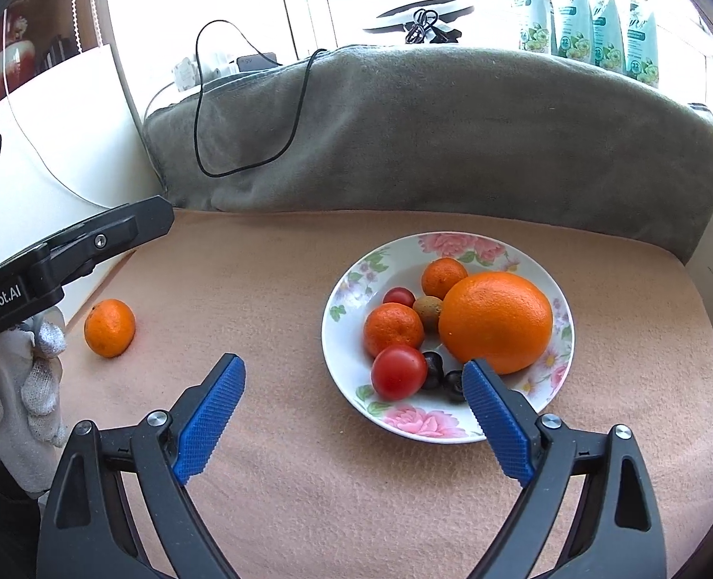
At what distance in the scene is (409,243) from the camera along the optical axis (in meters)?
0.25

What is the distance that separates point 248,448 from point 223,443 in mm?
22

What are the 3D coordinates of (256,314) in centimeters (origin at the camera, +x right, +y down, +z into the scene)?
(-9.3, 2.4, 26.1)

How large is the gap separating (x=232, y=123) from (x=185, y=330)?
0.778ft

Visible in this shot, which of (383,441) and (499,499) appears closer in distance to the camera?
(499,499)

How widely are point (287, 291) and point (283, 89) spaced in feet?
0.69

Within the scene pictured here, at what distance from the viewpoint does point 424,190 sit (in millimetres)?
276

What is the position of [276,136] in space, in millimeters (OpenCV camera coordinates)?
(-89, -169, 286)

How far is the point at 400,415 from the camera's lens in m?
0.15

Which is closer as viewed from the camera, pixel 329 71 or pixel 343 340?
pixel 343 340

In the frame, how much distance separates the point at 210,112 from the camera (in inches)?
10.70

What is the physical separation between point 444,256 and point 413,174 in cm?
8.7

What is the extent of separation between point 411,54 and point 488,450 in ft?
1.00

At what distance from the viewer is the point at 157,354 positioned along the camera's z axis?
0.795 ft

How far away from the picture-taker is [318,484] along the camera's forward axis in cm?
14.8

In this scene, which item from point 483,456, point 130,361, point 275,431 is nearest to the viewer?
point 483,456

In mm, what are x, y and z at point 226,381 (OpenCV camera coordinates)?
(-45, 33, 92)

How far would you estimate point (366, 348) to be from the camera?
0.19 m

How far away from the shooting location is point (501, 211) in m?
0.27

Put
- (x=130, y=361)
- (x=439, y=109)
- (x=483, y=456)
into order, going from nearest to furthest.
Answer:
1. (x=483, y=456)
2. (x=439, y=109)
3. (x=130, y=361)

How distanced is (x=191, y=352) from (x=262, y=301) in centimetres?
8.8

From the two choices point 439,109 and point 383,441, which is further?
point 439,109

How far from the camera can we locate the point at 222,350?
0.24 meters
